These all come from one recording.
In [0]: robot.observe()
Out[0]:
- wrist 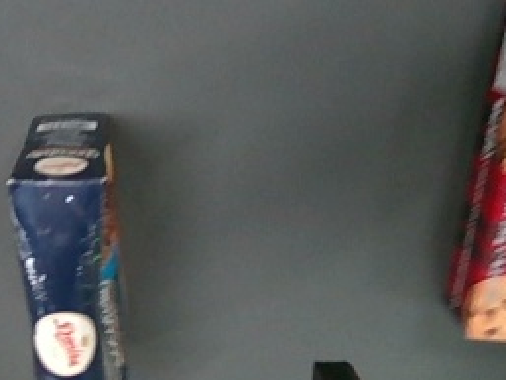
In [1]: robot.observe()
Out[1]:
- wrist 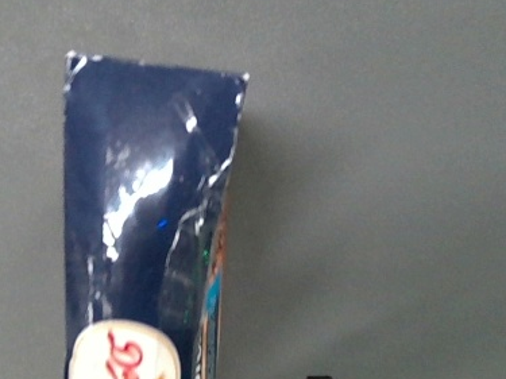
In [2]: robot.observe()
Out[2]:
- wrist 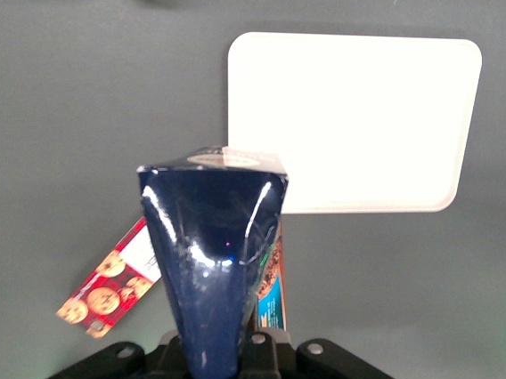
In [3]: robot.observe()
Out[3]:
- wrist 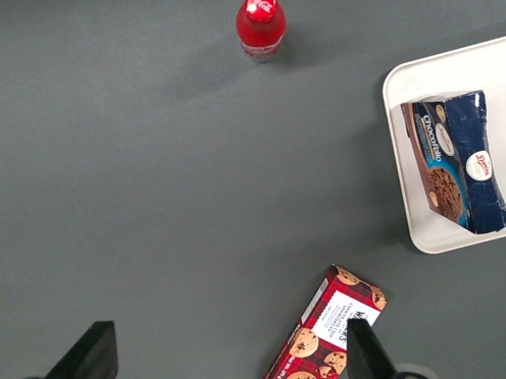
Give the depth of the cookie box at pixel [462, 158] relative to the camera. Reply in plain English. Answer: Close to 40.0 cm.
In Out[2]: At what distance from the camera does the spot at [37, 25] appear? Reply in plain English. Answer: 42.7 cm, roughly.
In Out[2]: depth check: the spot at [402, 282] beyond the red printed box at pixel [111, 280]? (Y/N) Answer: Y
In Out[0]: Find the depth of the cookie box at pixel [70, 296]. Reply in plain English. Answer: That's 32.3 cm.
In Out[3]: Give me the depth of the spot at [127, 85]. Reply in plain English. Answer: Approximately 51.8 cm.
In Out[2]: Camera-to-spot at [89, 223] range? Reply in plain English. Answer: Estimated at 49.7 cm.
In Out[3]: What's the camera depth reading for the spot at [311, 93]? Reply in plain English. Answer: Estimated at 51.7 cm.
